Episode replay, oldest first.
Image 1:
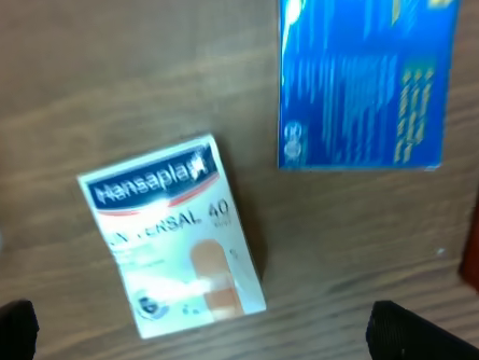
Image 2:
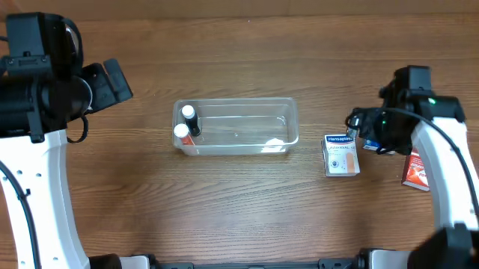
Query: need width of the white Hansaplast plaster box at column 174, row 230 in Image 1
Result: about 2.9 inches
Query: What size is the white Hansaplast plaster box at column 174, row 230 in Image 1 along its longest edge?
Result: about 4.2 inches
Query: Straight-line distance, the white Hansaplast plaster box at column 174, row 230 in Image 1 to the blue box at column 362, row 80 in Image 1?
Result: about 4.9 inches
